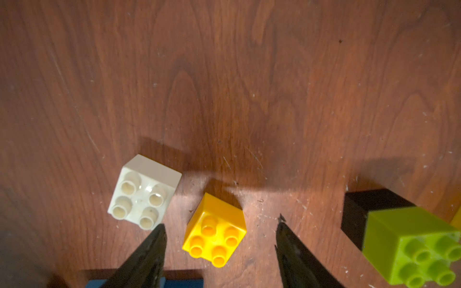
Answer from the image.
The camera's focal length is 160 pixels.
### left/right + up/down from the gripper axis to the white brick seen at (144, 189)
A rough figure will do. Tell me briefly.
The gripper should go 2 inches left and 1 inch up.

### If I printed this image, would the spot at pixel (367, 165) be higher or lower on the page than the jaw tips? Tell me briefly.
In the image, the spot at pixel (367, 165) appears higher than the jaw tips.

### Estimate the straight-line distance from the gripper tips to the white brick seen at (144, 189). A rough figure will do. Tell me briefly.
2 inches.

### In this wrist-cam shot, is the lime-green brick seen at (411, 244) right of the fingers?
Yes.

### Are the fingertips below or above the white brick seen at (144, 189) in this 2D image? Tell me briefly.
The fingertips appear below the white brick seen at (144, 189) in the 2D image.

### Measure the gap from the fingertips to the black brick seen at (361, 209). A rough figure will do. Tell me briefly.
That's about 4 inches.

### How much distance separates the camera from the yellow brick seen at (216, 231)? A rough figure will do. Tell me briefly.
Its depth is about 4 inches.

